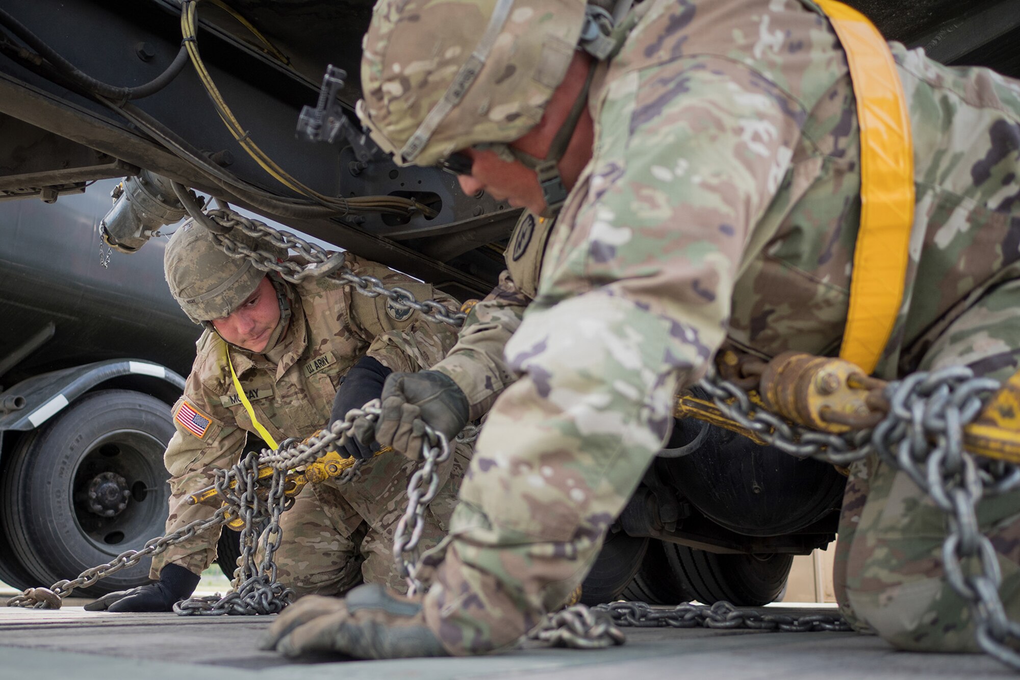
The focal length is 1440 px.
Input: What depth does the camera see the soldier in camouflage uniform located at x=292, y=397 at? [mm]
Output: 3480 mm.
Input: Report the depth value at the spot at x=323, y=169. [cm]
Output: 304.8 cm.
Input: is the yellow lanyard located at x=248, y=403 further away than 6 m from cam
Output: No.
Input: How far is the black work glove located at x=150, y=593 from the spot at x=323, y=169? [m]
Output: 1.039 m.
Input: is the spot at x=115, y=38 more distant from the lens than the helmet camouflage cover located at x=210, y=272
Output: No.
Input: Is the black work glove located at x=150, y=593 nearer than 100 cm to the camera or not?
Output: No.
